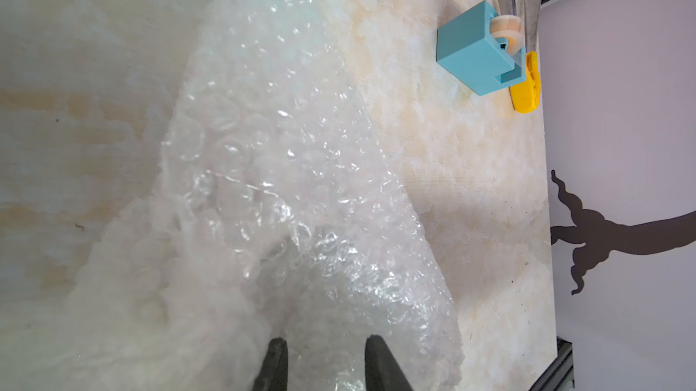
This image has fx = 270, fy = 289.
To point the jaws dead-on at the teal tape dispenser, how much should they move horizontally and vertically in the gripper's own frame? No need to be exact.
Right 0.17 meters; up 0.09 meters
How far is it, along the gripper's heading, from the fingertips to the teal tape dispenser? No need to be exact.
0.29 meters
